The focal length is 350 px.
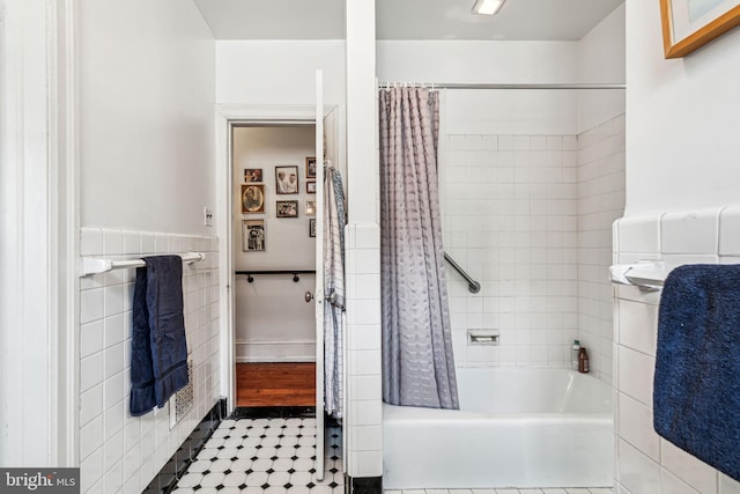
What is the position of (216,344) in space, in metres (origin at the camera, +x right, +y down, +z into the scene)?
(-0.99, 0.63, 2.28)

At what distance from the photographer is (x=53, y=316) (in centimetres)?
100

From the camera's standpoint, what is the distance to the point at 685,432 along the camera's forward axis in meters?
0.50

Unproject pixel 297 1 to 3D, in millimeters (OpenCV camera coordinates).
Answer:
(-408, -1383, 1987)

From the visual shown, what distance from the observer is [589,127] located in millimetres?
2225

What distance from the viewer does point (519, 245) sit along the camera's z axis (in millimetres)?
2350

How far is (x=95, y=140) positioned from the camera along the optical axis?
1.21 meters

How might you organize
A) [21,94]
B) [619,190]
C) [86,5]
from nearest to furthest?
[21,94], [86,5], [619,190]

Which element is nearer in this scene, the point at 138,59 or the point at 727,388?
the point at 727,388

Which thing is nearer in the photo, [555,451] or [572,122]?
[555,451]

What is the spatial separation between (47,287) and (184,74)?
1.37 m

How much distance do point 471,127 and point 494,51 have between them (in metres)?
0.53

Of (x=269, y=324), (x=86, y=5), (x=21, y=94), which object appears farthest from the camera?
(x=269, y=324)

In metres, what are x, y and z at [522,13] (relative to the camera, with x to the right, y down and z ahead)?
(0.90, -1.38, 2.07)

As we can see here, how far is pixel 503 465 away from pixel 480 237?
1293 millimetres

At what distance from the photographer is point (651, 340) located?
0.69 metres

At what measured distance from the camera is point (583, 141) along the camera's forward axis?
7.47 feet

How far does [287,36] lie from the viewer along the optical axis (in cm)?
232

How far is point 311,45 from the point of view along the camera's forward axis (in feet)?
7.76

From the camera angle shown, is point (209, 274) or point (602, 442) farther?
point (209, 274)

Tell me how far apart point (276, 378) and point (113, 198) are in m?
2.17

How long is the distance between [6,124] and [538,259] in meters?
2.57

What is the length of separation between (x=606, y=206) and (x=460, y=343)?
1201 millimetres
